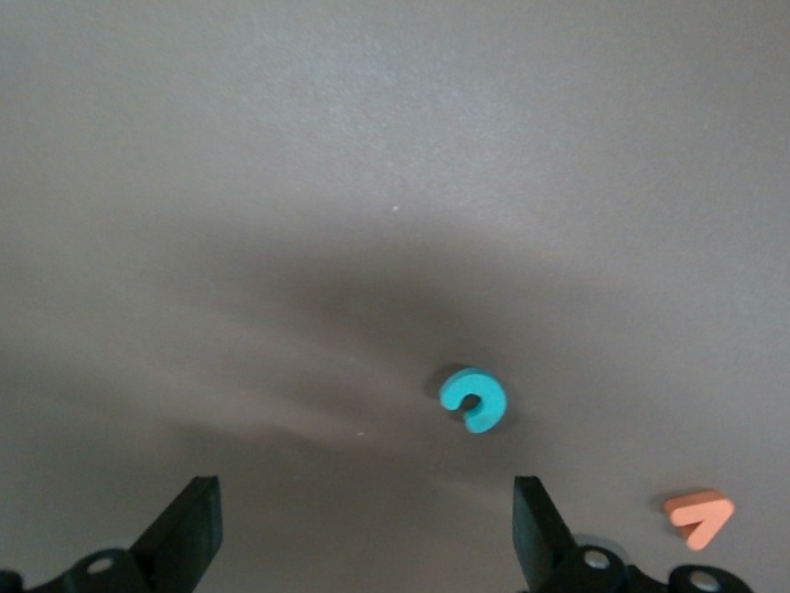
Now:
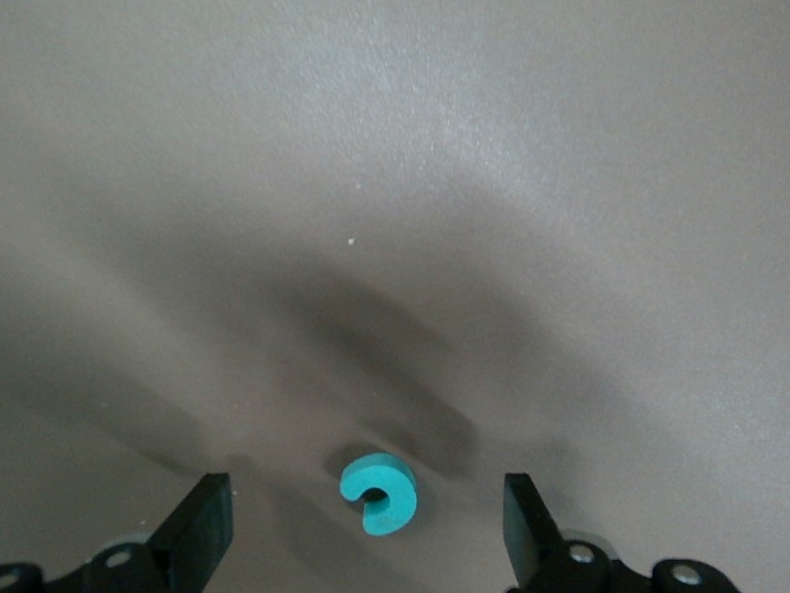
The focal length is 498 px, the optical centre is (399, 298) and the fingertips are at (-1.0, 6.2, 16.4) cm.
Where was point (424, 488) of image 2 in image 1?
[511, 392]
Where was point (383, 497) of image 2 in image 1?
[478, 402]
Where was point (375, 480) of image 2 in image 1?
[470, 388]
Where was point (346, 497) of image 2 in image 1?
[446, 407]
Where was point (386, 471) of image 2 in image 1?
[478, 380]
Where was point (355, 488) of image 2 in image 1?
[454, 398]
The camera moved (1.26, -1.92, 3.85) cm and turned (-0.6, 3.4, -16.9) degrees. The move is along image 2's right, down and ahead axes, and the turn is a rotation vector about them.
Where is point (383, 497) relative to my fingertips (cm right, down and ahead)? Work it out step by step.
Same point in image 1: (478, 402)
Lens distortion: small
Corrected for the turn = (478, 402) rotated by (0.6, -3.4, 16.9) degrees = (416, 410)
Disparity in y = 410 - 497 = -87 px
Pixels from centre = 410 - 298 = 112 px
Depth = (focal length · move down - pixels from centre · move ahead) / disparity = (498 · (-1.92) - 112 · 3.85) / (-87) = (-956.16 - 431.2) / (-87) = -1387.36 / (-87) = 15.9 cm
Right of the camera = (x - centre x) · depth / focal length = (383 - 399) · 15.9 / 498 = -0.5 cm
Down from the camera = (y - centre y) · depth / focal length = (497 - 298) · 15.9 / 498 = 6.4 cm
From the fingertips = (right, down, depth) - fingertips = (-0.5, 6.4, 15.9) - (-1.0, 6.2, 16.4) = (0.5, 0.2, -0.5) cm
If I closed now, would that point be between the fingertips? yes
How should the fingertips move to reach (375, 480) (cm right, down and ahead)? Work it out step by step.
Same point in image 1: (470, 388)
Lens distortion: small
Corrected for the turn = (470, 388) rotated by (0.6, -3.4, 16.9) degrees = (412, 395)
Disparity in y = 395 - 480 = -85 px
Pixels from centre = 395 - 298 = 97 px
Depth = (focal length · move down - pixels from centre · move ahead) / disparity = (498 · (-1.92) - 97 · 3.85) / (-85) = (-956.16 - 373.45) / (-85) = -1329.61 / (-85) = 15.6 cm
Right of the camera = (x - centre x) · depth / focal length = (375 - 399) · 15.6 / 498 = -0.8 cm
Down from the camera = (y - centre y) · depth / focal length = (480 - 298) · 15.6 / 498 = 5.7 cm
From the fingertips = (right, down, depth) - fingertips = (-0.8, 5.7, 15.6) - (-1.0, 6.2, 16.4) = (0.2, -0.5, -0.8) cm
If I closed now, would that point be between the fingertips? yes
